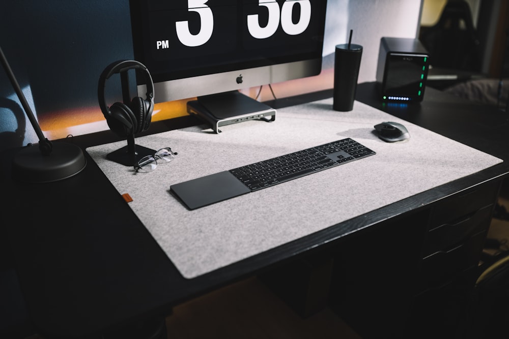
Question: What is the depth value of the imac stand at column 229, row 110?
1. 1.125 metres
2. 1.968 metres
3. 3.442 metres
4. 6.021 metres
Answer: 2

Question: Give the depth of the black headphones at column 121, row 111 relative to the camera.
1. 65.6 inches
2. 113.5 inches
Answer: 1

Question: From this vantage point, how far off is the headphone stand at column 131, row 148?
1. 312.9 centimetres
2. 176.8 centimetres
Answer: 2

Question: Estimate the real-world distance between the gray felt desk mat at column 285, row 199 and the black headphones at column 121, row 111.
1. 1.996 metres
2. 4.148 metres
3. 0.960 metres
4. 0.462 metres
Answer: 4

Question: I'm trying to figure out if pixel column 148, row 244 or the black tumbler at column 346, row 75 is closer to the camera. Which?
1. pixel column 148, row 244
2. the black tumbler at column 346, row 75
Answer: 1

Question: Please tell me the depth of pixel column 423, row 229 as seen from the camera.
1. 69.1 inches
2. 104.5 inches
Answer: 1

